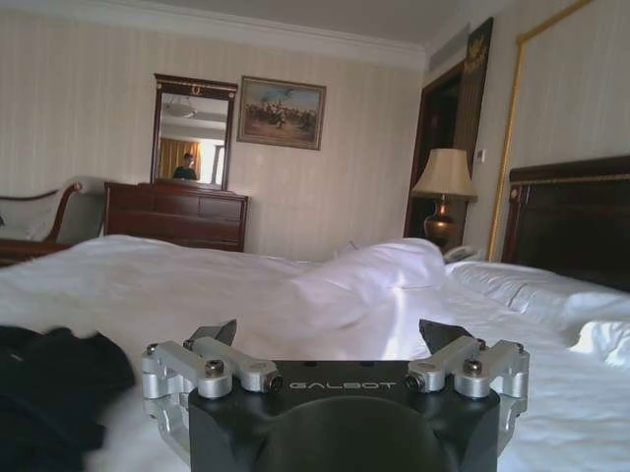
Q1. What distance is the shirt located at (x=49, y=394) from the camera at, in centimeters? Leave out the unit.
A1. 41.2

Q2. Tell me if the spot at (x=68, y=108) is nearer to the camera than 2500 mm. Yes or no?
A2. No.

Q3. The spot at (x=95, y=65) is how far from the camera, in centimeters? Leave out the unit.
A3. 344.1

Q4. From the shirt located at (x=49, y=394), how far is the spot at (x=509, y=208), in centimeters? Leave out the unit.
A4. 221.4

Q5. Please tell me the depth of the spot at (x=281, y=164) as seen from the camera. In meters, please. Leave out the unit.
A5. 3.717

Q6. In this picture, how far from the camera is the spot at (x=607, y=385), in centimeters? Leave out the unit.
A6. 79.9

